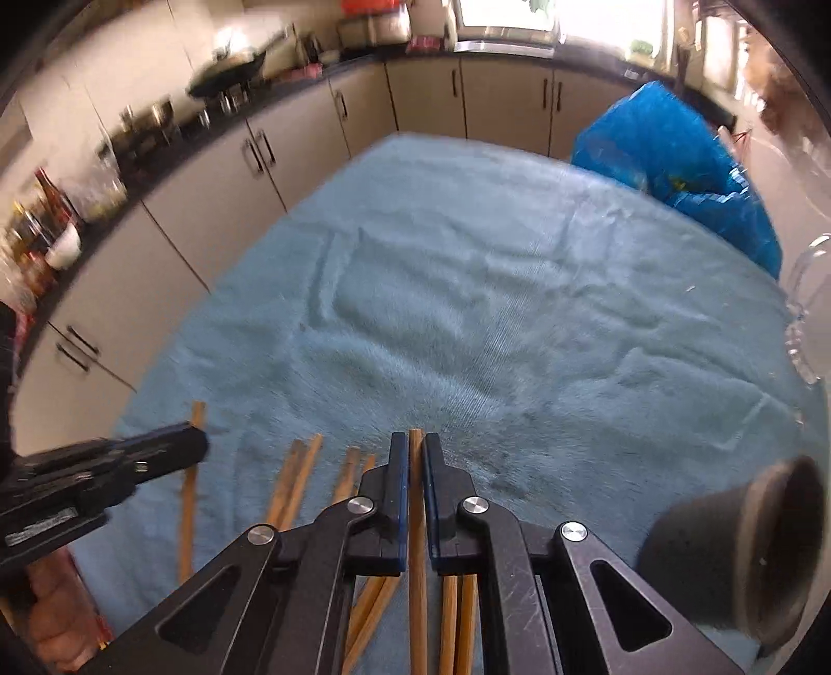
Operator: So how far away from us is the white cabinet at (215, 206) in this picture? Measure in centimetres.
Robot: Close to 73.0 centimetres.
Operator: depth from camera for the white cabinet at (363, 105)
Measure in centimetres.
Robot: Maybe 100.3 centimetres.
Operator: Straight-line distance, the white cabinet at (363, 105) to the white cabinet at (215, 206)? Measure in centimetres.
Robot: ~76.7 centimetres
